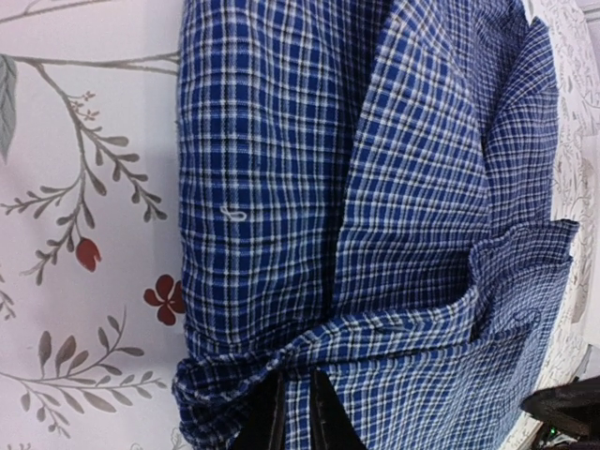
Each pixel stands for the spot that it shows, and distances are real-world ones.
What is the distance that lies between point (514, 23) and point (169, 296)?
282mm

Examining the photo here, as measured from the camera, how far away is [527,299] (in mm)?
166

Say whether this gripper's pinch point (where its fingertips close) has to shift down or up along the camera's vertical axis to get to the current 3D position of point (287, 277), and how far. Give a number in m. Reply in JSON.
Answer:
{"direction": "up", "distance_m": 0.034}

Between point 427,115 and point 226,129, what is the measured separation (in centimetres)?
6.9

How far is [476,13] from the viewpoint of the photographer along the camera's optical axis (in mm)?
143

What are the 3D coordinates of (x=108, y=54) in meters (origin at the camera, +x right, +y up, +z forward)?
(-0.062, 0.054, 0.083)

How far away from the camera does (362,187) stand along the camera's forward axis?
10.4 cm

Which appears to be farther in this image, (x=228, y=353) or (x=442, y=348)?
(x=442, y=348)

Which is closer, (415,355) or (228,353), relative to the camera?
(228,353)

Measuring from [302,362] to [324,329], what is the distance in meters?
0.013

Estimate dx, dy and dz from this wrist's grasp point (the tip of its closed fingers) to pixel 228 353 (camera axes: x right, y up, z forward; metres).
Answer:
(-0.022, 0.011, -0.002)

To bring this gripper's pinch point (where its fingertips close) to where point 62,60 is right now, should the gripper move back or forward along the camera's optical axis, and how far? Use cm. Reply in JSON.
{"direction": "back", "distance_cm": 1.8}

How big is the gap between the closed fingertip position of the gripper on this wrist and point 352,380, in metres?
0.023

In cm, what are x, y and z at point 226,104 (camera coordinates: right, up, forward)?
(-1.9, 3.1, 8.0)

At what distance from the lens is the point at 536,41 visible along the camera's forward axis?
0.494ft

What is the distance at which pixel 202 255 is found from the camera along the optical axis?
87 mm

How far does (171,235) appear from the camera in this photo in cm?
9.9

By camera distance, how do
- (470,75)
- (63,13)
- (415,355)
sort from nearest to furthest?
(63,13) < (415,355) < (470,75)

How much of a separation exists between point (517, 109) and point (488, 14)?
67 mm

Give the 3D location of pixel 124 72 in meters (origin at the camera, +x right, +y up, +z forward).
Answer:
(-0.056, 0.048, 0.086)

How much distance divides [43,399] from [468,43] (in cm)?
25.5

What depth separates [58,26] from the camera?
0.238ft

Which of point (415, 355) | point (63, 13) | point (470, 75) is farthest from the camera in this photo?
point (470, 75)

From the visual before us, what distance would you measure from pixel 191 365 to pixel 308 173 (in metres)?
0.072

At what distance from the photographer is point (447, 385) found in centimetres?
12.9

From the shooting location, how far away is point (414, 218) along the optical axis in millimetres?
119

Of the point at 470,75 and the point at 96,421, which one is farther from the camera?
the point at 470,75
